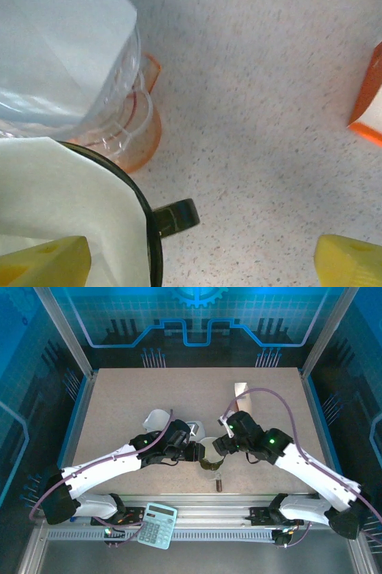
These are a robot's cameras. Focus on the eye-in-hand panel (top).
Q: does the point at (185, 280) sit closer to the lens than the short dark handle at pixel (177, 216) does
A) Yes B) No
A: B
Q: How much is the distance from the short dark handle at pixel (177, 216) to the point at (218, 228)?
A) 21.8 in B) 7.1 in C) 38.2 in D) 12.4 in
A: B
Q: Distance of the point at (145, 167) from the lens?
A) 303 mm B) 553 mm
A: A
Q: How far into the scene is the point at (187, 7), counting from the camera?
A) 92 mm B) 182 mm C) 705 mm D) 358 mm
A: D
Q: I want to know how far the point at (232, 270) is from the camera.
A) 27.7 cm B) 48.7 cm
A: A
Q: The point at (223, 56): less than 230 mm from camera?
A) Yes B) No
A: B
